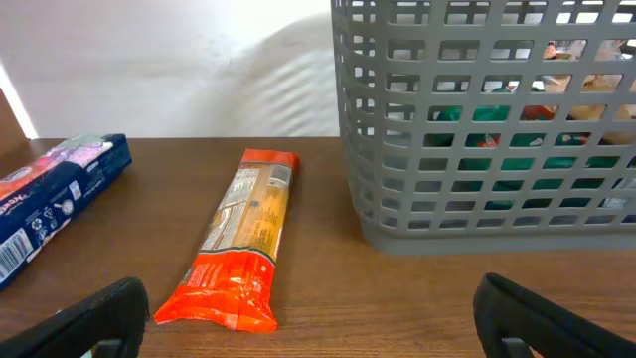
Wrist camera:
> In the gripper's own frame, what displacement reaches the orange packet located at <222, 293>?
Left by 7.8 centimetres; down by 12.7 centimetres; forward by 12.5 centimetres
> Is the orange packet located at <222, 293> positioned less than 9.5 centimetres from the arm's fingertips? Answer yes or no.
No
